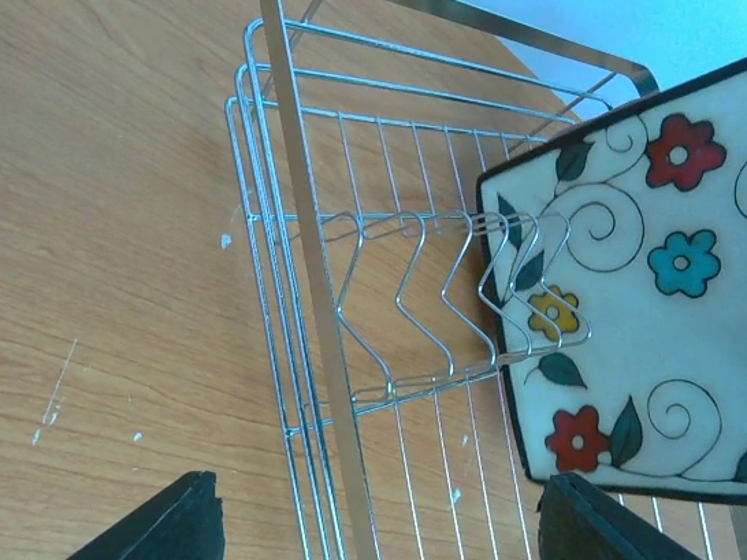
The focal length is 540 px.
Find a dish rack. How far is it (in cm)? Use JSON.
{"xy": [416, 520], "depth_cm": 33.2}
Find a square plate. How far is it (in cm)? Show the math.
Pixel: (682, 193)
Endpoints: (647, 99), (647, 492)
Apparent size = 492 - 99 = 393 px
Physical size ≈ 21.7 cm
Distance = focal length * physical size / apparent size = 540 * 21.7 / 393 = 29.8 cm
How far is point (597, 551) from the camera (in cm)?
7.1
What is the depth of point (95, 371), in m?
0.239
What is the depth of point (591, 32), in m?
0.432
